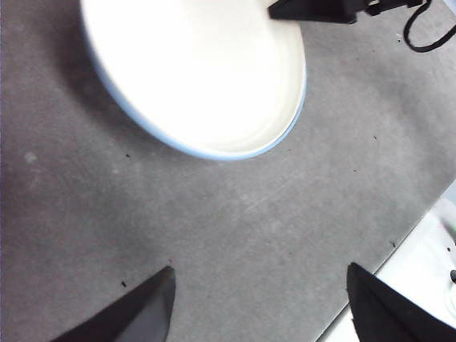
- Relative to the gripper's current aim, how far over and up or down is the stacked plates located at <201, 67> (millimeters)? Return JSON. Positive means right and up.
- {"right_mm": -56, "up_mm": 58}
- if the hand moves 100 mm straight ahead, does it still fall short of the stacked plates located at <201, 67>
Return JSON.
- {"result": true}
